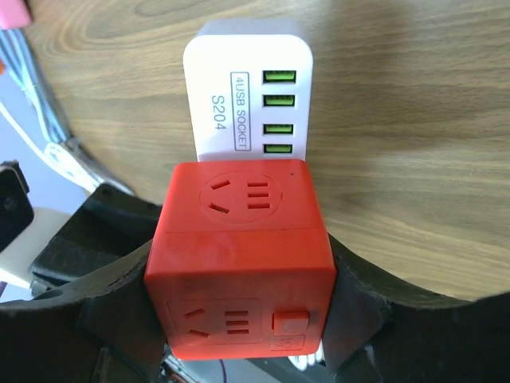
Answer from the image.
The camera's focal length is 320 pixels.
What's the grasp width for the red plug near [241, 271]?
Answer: 5.4 centimetres
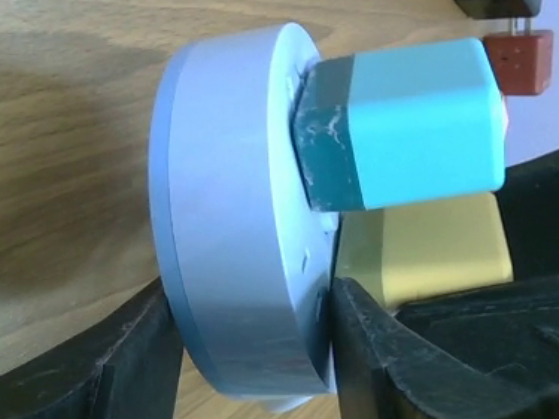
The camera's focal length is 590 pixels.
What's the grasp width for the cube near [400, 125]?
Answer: 4.4 centimetres
